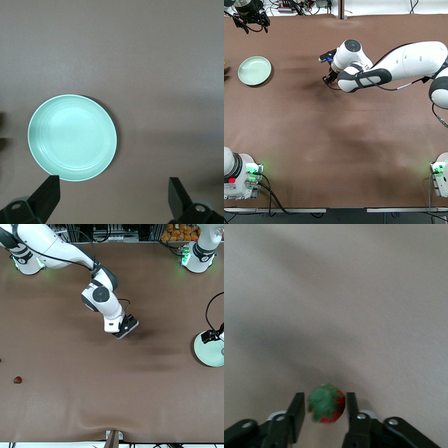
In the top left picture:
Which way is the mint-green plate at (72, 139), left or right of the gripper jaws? Should be left.
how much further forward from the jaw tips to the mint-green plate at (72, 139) That'd be 266 millimeters.
